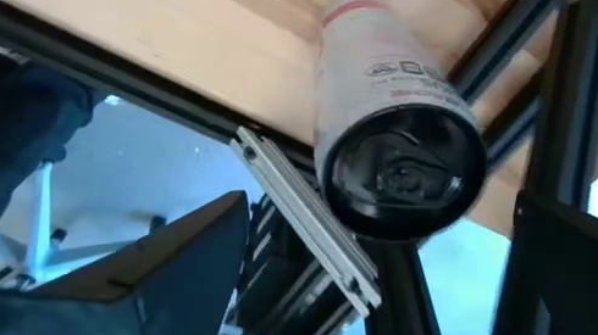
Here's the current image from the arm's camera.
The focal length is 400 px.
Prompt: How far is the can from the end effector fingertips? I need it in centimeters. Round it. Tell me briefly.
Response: My estimate: 2 centimeters.

